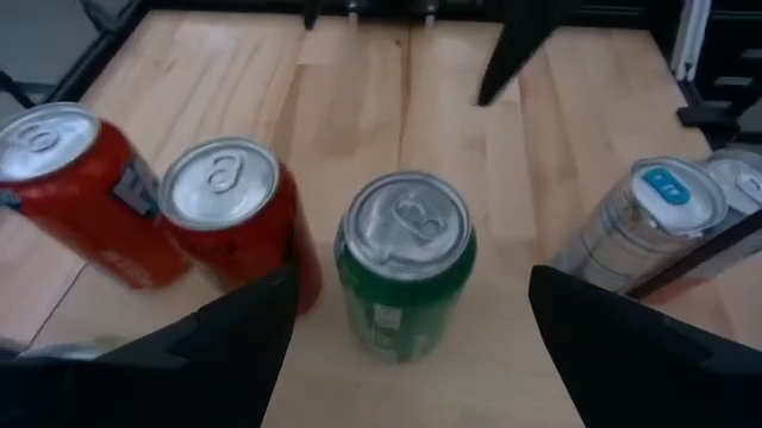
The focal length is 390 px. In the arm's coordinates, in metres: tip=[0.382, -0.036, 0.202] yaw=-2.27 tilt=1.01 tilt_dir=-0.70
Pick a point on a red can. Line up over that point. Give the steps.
Red can: at (77, 178)
Where the gripper would land: (401, 408)
Gap right in the picture ≈ -0.161 m
Gap up in the picture ≈ 0.079 m
Picture right, in the arm's axes = (cos(yaw), sin(yaw)) = (cos(-2.27), sin(-2.27)) = (-0.644, -0.765)
Picture up, in the arm's axes = (-sin(yaw), cos(yaw)) = (0.765, -0.644)
Move = gap right × picture right + gap up × picture up = -0.161 × (-0.644, -0.765) + 0.079 × (0.765, -0.644) = (0.164, 0.072) m
New position = tip + move = (0.382, -0.036) + (0.164, 0.072) = (0.546, 0.036) m
Length of the move = √(0.164² + 0.072²) = 0.179 m
Lined up before moving (within 0.02 m)? 0.179 ≥ 0.02, so no
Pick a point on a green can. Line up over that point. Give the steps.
Green can: at (406, 237)
Where the gripper would land: (401, 408)
Gap right in the picture ≈ -0.001 m
Gap up in the picture ≈ 0.038 m
Picture right, in the arm's axes = (cos(yaw), sin(yaw)) = (cos(-2.27), sin(-2.27)) = (-0.644, -0.765)
Picture up, in the arm's axes = (-sin(yaw), cos(yaw)) = (0.765, -0.644)
Move = gap right × picture right + gap up × picture up = -0.001 × (-0.644, -0.765) + 0.038 × (0.765, -0.644) = (0.030, -0.024) m
New position = tip + move = (0.382, -0.036) + (0.030, -0.024) = (0.412, -0.060) m
Length of the move = √(0.030² + (-0.024)²) = 0.038 m
Lined up before moving (within 0.02 m)? 0.038 ≥ 0.02, so no
